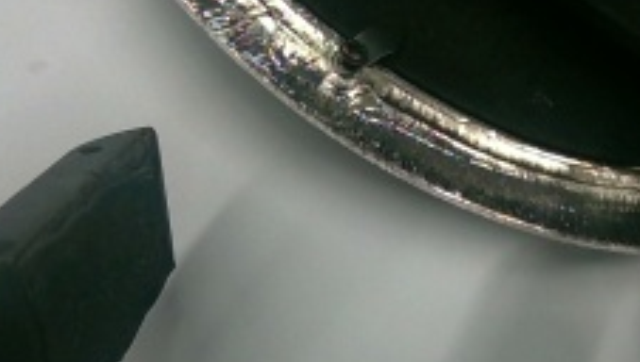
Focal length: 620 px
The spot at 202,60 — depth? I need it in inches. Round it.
5 in

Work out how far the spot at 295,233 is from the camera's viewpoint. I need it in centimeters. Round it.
11 cm

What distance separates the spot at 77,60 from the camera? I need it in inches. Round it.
5 in

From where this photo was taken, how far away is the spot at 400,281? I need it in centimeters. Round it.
11 cm

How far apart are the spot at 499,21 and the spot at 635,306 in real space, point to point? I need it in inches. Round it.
2 in

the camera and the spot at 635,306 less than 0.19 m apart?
yes

